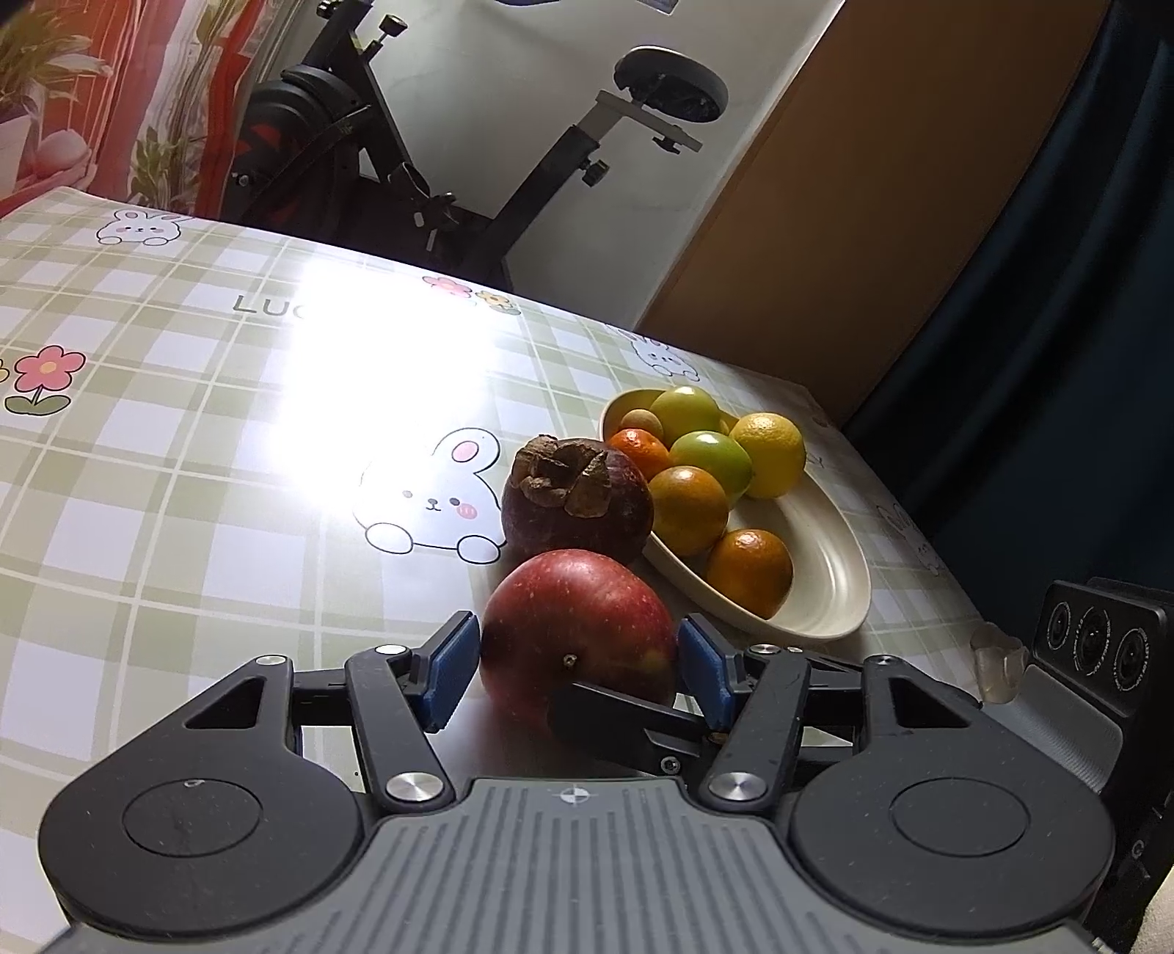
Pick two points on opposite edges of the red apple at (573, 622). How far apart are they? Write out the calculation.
Real size ≈ 3.8 cm
Opposite edges: (561, 549), (583, 683)
Apparent size = √((583 − 561)² + (683 − 549)²) = 136 px
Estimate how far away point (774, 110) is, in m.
0.50
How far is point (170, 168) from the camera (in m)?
0.60
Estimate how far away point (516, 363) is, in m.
0.36
